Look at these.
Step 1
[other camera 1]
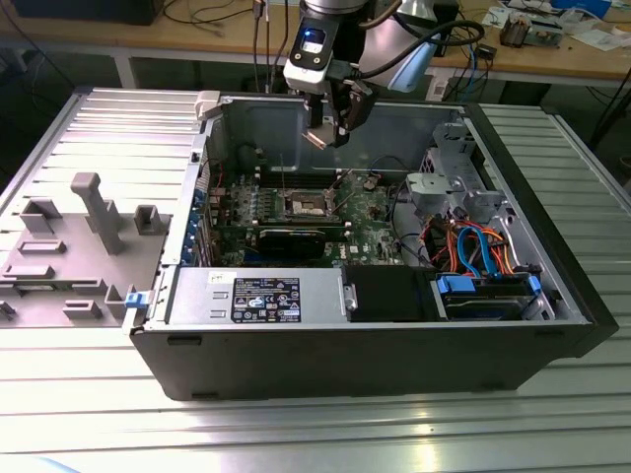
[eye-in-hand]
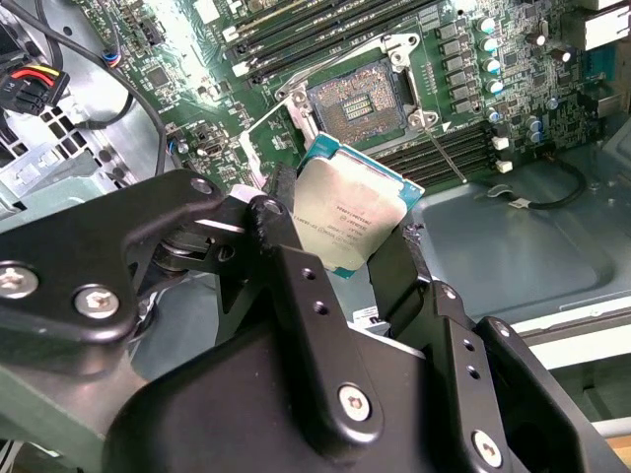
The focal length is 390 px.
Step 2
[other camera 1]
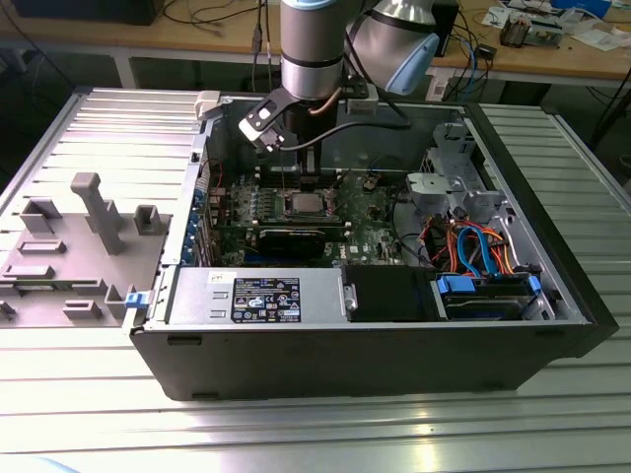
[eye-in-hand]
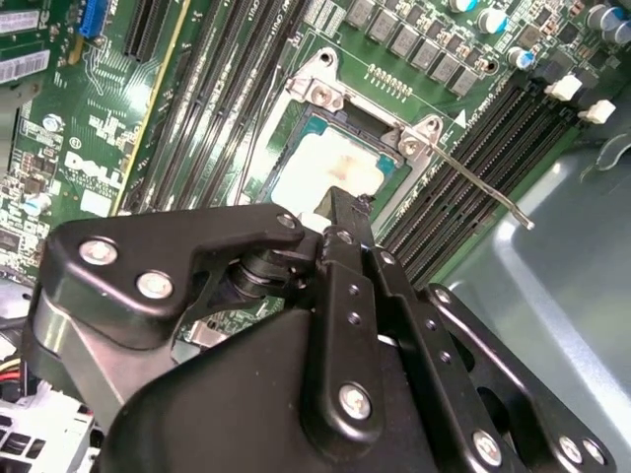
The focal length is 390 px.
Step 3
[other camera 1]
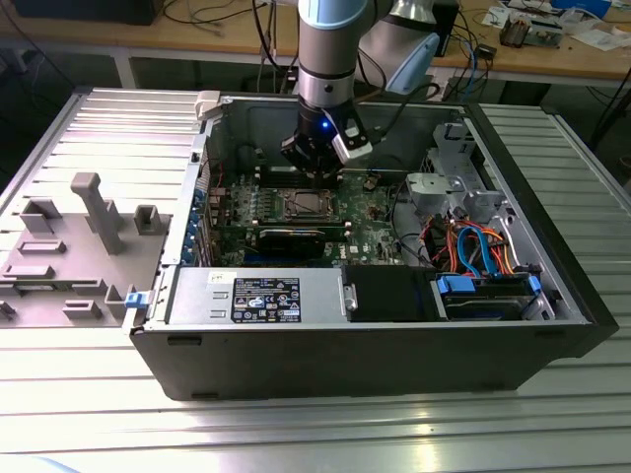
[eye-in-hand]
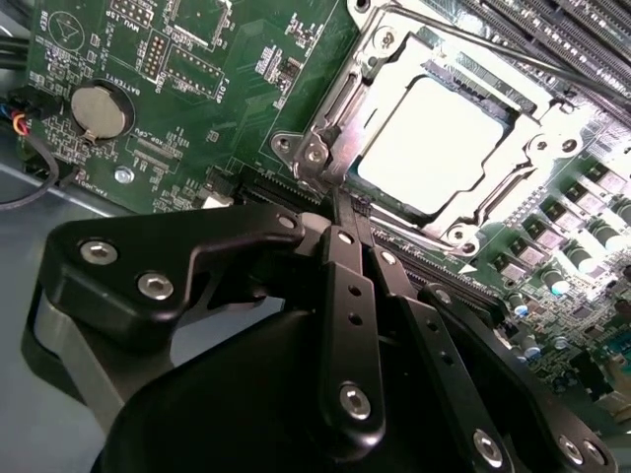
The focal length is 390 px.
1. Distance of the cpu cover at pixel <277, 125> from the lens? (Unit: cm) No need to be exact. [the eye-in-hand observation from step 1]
29 centimetres.
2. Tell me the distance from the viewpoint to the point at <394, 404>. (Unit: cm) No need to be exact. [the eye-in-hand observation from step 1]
8 centimetres.
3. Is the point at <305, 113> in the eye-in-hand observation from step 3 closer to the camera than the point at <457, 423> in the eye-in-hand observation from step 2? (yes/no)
No.
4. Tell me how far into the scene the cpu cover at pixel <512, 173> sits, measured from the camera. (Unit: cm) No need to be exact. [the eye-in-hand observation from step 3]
15 centimetres.
